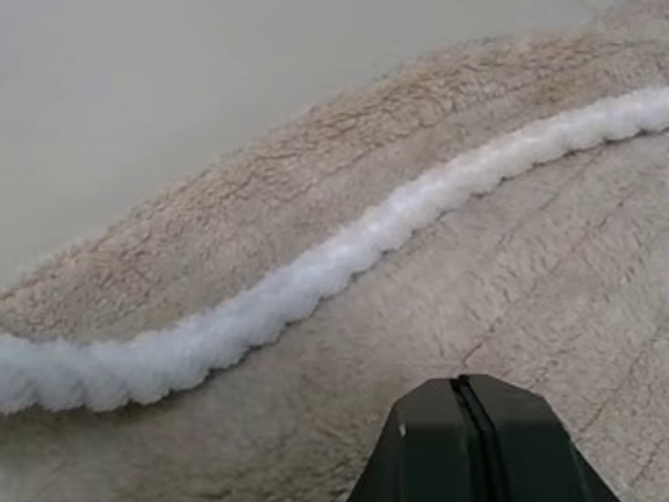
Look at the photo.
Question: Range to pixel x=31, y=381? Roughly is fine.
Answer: 9 cm

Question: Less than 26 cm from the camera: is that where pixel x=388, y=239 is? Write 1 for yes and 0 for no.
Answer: 1

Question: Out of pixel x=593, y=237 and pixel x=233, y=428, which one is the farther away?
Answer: pixel x=593, y=237

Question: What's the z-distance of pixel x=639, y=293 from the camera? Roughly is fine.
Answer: 13 cm

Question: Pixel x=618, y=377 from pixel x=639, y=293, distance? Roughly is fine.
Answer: 2 cm

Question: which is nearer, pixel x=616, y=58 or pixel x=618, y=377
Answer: pixel x=618, y=377

